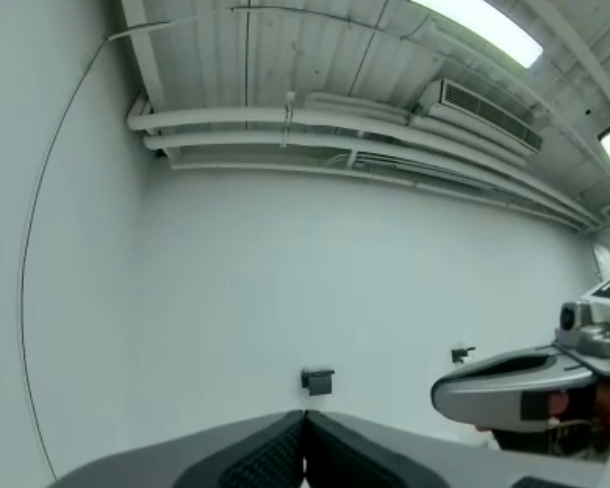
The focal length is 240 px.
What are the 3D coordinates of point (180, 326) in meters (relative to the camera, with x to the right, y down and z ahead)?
(-0.740, 0.460, 1.233)

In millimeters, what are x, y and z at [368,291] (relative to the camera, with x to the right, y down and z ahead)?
(430, 313, 1537)

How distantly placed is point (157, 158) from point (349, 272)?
5.774 ft

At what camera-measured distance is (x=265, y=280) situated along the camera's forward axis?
1447 millimetres

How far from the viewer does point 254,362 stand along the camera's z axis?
1213 mm

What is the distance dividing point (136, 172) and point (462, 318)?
2.62m

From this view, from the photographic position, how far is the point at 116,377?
91.8cm

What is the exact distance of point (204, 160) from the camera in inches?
67.97

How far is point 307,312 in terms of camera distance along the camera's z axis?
55.19 inches

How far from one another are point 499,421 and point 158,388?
1521 millimetres

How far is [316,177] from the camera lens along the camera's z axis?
1910 mm

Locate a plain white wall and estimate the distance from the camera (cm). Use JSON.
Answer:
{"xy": [196, 290], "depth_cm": 134.6}

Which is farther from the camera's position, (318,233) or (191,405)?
(318,233)

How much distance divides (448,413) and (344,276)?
1444 mm

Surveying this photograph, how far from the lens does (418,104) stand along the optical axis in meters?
1.67

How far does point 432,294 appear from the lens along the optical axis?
162.5 cm

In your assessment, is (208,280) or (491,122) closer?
(208,280)

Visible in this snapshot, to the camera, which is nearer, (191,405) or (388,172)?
(191,405)
